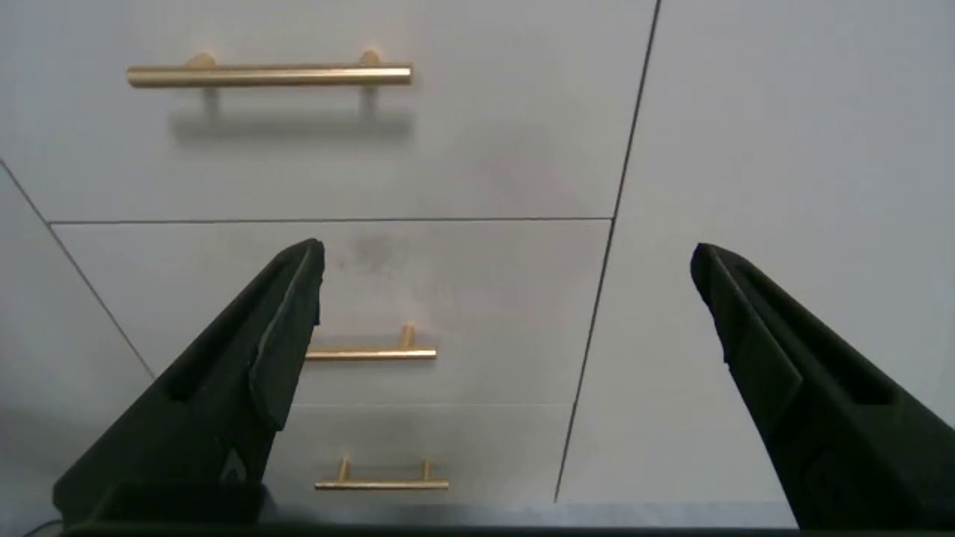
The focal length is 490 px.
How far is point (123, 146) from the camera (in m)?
0.318
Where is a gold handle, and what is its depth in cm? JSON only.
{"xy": [200, 73], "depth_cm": 27.1}
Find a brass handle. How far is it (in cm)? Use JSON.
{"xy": [406, 351], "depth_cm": 44.5}
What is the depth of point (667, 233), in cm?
40.2
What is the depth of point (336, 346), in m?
0.462
